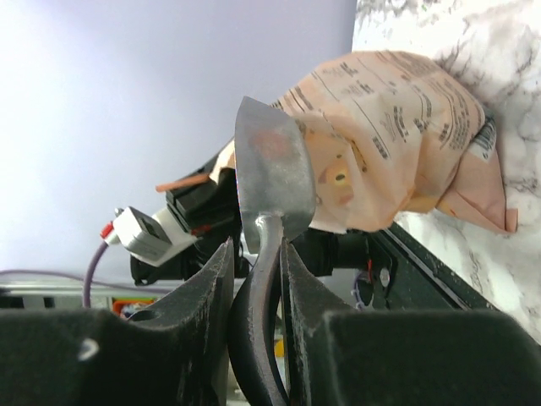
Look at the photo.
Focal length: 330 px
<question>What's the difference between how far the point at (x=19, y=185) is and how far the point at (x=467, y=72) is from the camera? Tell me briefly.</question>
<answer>Approximately 44.2 cm.</answer>
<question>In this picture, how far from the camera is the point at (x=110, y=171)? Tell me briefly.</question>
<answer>Approximately 78.0 cm.</answer>
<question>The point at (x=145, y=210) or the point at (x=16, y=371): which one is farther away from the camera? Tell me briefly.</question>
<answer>The point at (x=145, y=210) is deeper.</answer>
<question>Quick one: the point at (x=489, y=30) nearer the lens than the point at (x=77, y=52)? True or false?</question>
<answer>True</answer>
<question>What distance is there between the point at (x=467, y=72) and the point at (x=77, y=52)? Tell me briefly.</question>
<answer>About 74.5 cm, straight-line.</answer>
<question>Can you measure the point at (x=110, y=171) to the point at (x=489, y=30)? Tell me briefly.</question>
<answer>75.8 cm or so.</answer>
